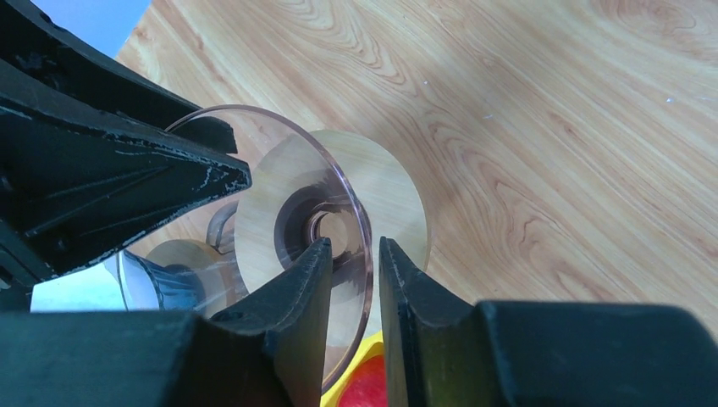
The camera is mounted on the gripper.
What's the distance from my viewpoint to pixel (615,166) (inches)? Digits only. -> 10.8
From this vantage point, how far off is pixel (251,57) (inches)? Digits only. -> 16.0
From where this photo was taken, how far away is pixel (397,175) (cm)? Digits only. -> 18.8
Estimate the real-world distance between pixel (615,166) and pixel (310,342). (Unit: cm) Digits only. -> 28.9
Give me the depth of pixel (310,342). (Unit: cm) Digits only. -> 8.3
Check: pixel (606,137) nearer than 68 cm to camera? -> yes
